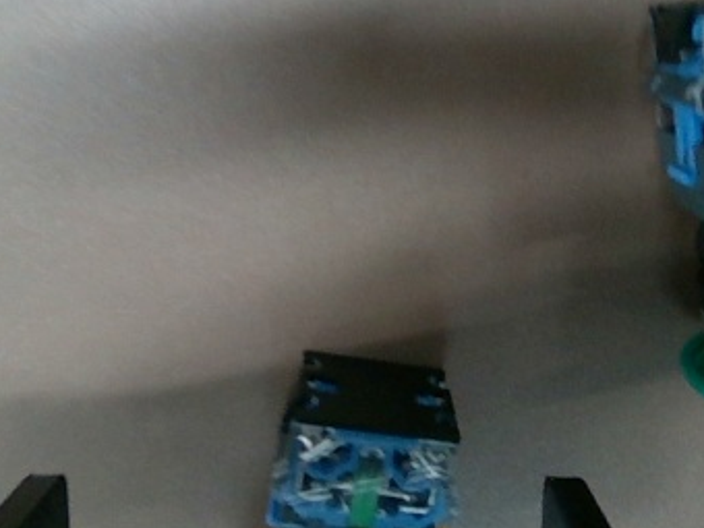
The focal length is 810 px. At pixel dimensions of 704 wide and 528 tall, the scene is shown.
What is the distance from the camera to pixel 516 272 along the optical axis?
0.172 m

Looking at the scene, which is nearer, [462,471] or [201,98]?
[201,98]

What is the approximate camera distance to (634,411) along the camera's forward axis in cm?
18.7

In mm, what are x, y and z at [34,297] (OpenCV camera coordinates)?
(-68, 7, 174)

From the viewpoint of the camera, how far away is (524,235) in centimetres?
16.8

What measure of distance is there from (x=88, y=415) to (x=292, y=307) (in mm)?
55

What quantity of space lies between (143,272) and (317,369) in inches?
1.67

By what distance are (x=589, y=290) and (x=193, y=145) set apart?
0.292ft

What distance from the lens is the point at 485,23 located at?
0.491 feet

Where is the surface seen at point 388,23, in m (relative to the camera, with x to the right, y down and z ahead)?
(0.007, -0.046, 0.150)

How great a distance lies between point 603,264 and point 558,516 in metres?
0.056

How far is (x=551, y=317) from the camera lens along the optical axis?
0.579 feet

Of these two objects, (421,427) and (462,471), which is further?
(462,471)

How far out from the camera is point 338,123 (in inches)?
6.22

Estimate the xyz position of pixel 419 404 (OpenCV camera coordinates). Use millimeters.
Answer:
(14, 28, 167)

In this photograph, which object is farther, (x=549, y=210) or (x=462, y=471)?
(x=462, y=471)

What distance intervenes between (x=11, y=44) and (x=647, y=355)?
5.84 inches

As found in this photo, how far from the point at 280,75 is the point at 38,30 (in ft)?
0.154

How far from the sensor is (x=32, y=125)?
0.158 meters

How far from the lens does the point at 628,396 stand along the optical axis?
185 mm

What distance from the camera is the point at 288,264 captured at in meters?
0.171
